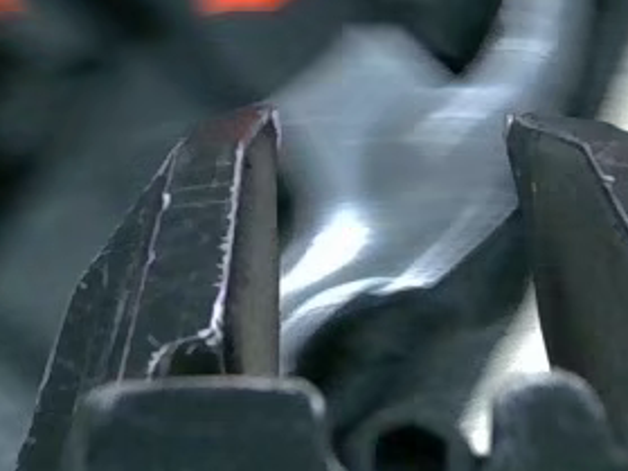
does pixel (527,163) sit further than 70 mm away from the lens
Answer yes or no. Yes
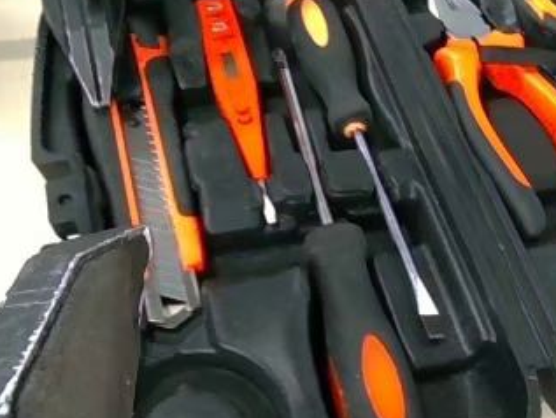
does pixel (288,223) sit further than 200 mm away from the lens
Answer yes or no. Yes
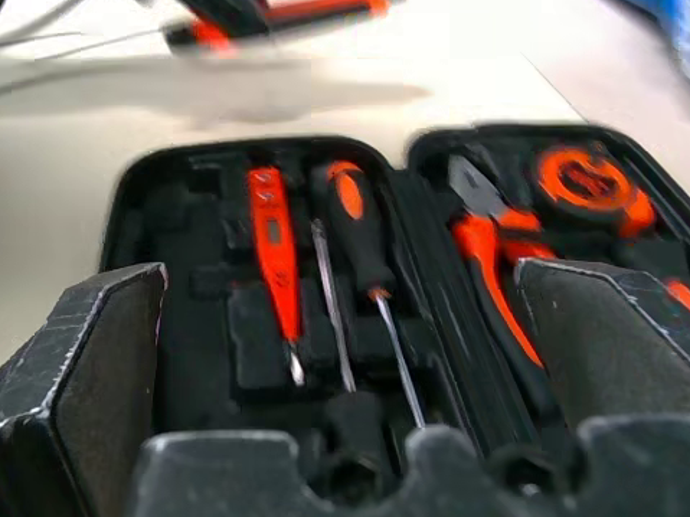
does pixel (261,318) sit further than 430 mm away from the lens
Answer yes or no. No
